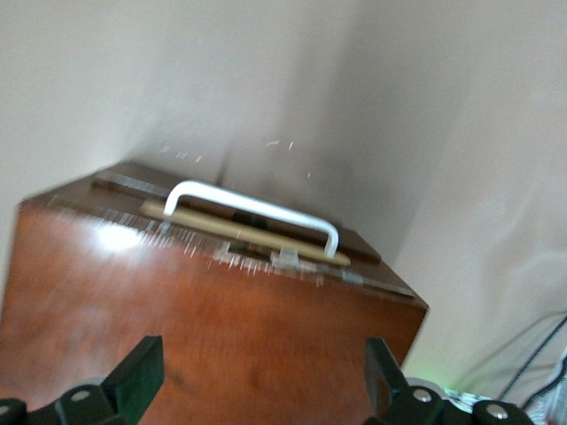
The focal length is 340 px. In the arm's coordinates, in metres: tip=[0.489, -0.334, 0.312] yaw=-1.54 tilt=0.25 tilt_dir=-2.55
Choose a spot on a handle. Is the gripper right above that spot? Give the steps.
Handle: at (253, 211)
Where the gripper would land: (251, 234)
Gap right in the picture ~ 0.004 m
Gap up in the picture ~ 0.019 m
Picture right, in the arm's axes = (cos(yaw), sin(yaw)) = (cos(-1.54), sin(-1.54)) = (0.031, -1.000)
Picture up, in the arm's axes = (-sin(yaw), cos(yaw)) = (1.000, 0.031)
Move = gap right * picture right + gap up * picture up = 0.004 * (0.031, -1.000) + 0.019 * (1.000, 0.031) = (0.019, -0.003) m
Goal = tip + move = (0.489, -0.334) + (0.019, -0.003) = (0.508, -0.337) m
Distance to move = sqrt(0.019**2 + (-0.003)**2) = 0.019 m
Lined up (within 0.02 m)? 0.019 < 0.02, so yes
